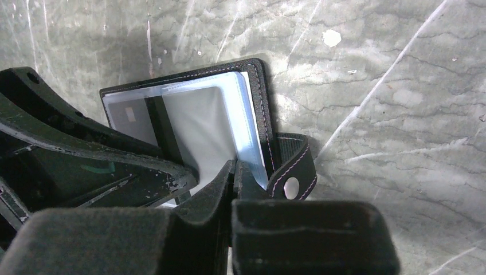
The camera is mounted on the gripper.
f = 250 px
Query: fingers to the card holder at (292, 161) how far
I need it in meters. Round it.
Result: 0.04
